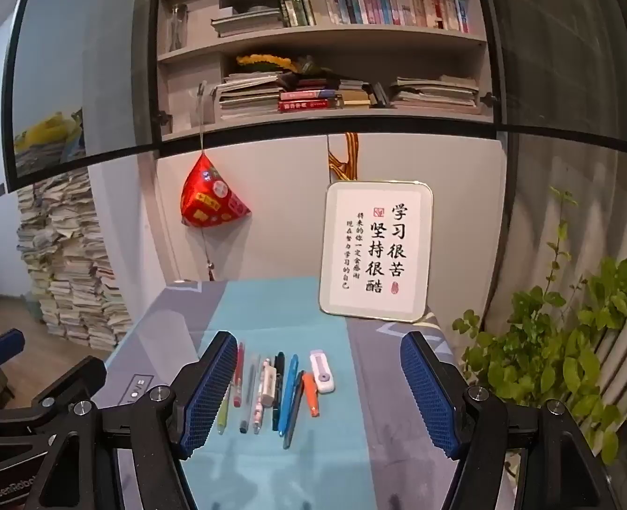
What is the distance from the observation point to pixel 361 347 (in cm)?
42.8

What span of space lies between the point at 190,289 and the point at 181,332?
0.976 ft

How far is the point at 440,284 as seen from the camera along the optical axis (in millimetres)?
876

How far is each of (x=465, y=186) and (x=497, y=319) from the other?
1.770ft

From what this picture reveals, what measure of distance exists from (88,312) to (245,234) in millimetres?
964

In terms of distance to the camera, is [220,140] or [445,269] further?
[445,269]

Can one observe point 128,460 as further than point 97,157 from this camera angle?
No

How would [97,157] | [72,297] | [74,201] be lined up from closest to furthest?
[97,157], [74,201], [72,297]

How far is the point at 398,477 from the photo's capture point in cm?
22.5

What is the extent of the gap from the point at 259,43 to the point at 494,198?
2.797 feet

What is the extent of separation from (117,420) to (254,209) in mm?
765

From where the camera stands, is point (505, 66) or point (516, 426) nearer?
point (516, 426)

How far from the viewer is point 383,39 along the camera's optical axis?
0.691 meters

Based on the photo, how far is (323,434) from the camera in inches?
11.46

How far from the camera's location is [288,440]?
0.283 meters

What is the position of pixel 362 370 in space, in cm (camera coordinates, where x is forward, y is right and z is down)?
(38.4, 6.8, 16.4)

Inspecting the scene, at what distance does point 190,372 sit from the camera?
85 millimetres

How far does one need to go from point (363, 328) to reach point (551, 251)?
0.600 m

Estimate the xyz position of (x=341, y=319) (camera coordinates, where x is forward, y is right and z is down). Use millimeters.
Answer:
(499, 49, 113)

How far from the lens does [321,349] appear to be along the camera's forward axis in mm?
432

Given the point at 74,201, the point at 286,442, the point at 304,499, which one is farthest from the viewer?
the point at 74,201

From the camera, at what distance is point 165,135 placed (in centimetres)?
74.3

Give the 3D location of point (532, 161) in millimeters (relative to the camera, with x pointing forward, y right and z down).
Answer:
(640, 645, -280)
